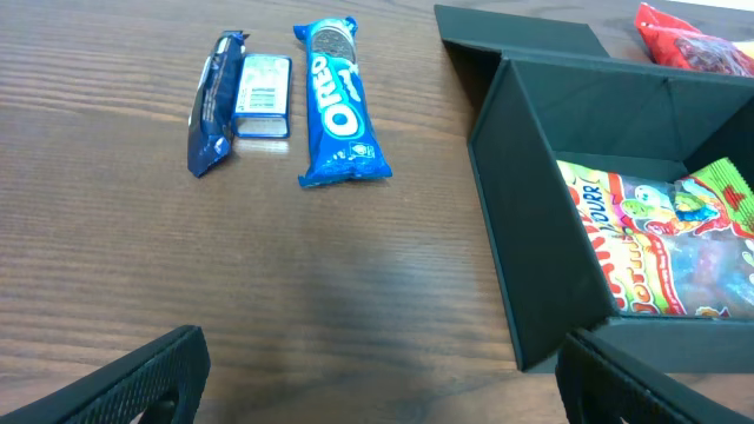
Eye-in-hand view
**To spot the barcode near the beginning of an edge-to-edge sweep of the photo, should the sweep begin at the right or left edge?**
left

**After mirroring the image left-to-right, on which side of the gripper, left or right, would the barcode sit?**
right

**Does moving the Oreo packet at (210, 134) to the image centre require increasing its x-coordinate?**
yes

